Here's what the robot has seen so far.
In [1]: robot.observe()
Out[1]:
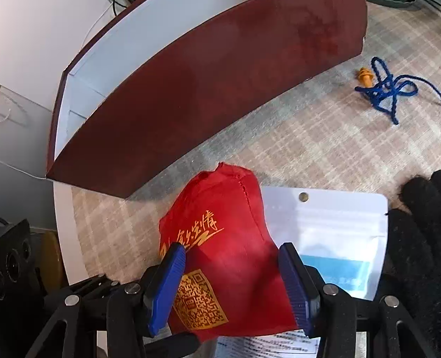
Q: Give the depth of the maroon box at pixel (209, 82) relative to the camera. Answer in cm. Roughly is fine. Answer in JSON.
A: {"answer_cm": 14}
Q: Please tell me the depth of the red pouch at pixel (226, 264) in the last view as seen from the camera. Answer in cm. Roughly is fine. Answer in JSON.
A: {"answer_cm": 11}
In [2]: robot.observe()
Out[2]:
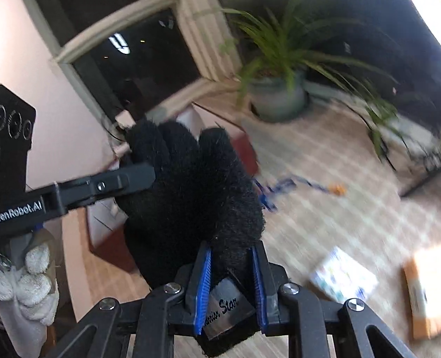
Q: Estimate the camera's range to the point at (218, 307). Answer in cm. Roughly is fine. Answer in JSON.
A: {"answer_cm": 10}
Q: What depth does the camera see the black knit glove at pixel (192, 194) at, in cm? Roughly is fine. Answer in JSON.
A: {"answer_cm": 13}
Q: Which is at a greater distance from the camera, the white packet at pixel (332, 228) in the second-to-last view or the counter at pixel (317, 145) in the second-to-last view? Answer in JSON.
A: {"answer": "counter"}
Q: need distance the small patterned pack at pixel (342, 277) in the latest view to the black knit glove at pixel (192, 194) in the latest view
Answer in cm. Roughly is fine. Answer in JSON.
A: {"answer_cm": 21}
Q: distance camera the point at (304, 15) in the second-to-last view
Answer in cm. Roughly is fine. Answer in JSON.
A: {"answer_cm": 11}
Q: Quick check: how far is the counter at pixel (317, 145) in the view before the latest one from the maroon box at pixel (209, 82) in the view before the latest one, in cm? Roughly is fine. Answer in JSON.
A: {"answer_cm": 10}
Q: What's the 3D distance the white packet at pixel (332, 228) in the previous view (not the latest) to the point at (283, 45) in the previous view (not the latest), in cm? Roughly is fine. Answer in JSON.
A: {"answer_cm": 14}
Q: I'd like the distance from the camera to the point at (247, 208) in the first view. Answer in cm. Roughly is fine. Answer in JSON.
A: {"answer_cm": 12}
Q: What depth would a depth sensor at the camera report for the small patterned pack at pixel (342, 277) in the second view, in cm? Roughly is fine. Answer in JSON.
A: {"answer_cm": 20}
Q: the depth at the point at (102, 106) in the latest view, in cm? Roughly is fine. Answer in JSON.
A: {"answer_cm": 58}
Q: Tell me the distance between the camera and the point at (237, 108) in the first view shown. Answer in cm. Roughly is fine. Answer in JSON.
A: {"answer_cm": 18}
